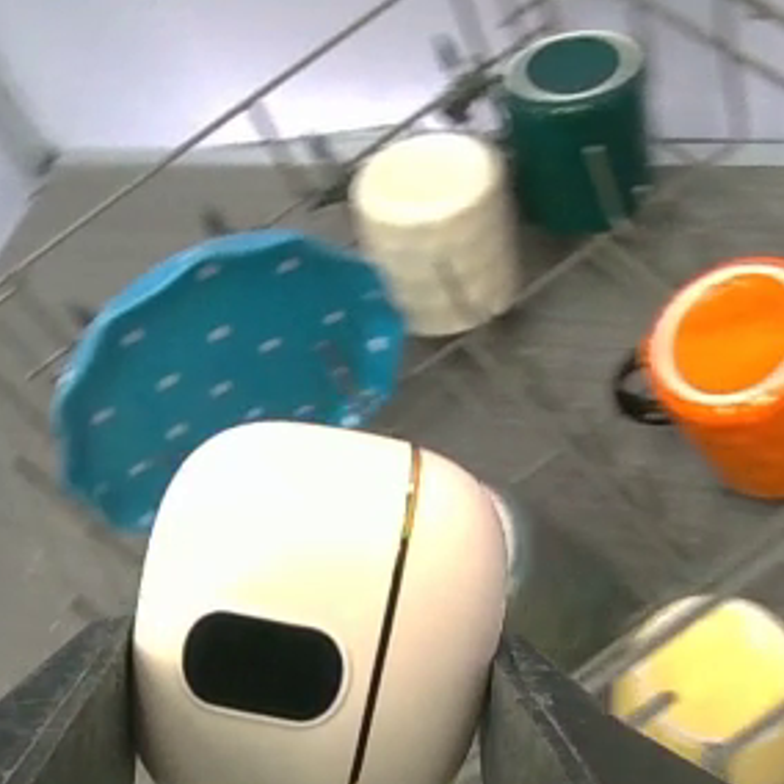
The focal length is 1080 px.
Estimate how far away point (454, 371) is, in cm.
65.5
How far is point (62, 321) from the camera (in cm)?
88.0
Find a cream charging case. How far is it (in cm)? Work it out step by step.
Pixel: (316, 633)
Edges: (140, 604), (488, 662)
Size in the image = sqrt((488 - 140)^2 + (662 - 604)^2) = 353 px
Physical size ≈ 4.2 cm
Distance = focal length * physical size / size in the image = 1080 * 4.2 / 353 = 12.8 cm
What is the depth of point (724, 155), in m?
0.668
